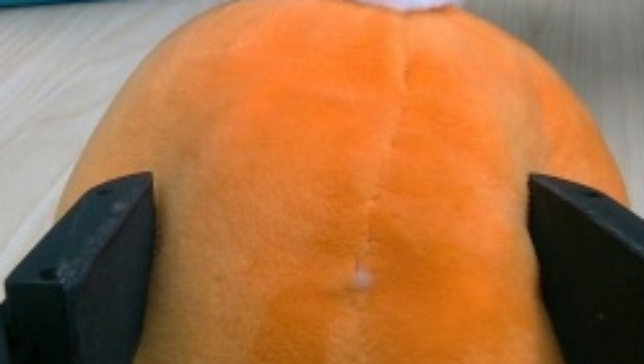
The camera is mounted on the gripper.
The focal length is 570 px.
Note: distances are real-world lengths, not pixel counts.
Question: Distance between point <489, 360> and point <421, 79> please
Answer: Just about 4.2 cm.

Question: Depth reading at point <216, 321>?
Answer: Roughly 7.9 cm from the viewpoint.

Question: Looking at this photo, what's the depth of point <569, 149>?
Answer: Close to 10.1 cm.

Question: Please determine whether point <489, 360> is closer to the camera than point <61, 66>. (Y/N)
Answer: Y

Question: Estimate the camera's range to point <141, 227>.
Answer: Around 8.2 cm.

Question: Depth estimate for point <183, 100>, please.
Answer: Maybe 9.5 cm.

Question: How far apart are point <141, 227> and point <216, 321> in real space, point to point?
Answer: Around 1.8 cm, point to point.

